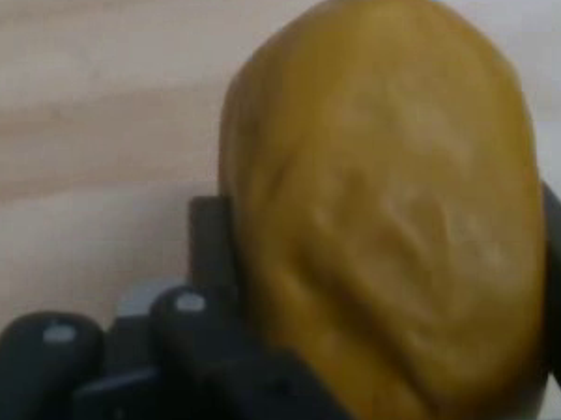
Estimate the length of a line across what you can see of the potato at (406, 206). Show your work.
True size ≈ 4.4 cm
Edges: (231, 214), (545, 200)
Apparent size = √((545 - 231)² + (214 - 200)²) = 314 px
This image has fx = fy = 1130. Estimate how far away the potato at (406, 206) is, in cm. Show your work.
Depth = focal length · true size / apparent size = 1130 · 4.4 / 314 = 15.8 cm
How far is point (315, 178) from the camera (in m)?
0.155
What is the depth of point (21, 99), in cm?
29.2
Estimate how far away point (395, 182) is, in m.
0.153
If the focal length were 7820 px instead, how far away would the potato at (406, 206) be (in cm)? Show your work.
Depth = focal length · true size / apparent size = 7820 · 4.4 / 314 = 109.6 cm
